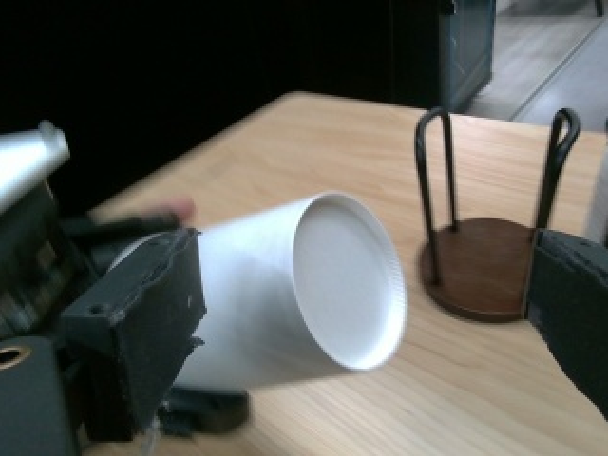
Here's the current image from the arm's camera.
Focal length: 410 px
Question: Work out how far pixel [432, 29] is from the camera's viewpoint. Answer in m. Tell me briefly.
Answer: I'd say 1.39 m.

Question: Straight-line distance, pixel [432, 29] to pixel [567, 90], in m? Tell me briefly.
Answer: I'd say 0.93 m.

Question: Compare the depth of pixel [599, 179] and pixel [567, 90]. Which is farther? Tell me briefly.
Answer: I'd go with pixel [567, 90].

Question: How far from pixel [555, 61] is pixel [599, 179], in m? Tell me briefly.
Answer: Estimated: 2.41 m.

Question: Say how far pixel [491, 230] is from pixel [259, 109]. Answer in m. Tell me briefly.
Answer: I get 1.34 m.

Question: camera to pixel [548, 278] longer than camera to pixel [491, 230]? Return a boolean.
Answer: false

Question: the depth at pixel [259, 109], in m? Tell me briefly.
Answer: Roughly 1.56 m.

